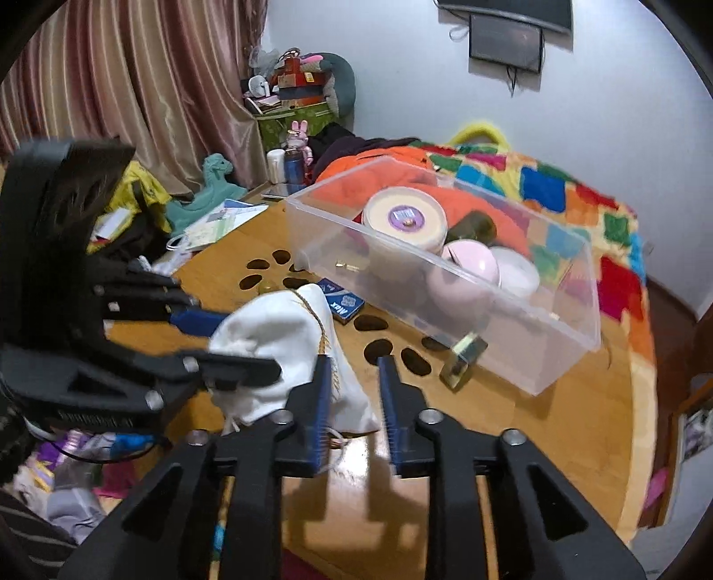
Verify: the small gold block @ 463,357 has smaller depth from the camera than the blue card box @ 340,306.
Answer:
Yes.
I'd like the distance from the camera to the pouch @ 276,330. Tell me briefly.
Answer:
It's 14 cm away.
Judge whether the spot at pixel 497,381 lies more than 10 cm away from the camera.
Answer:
Yes.
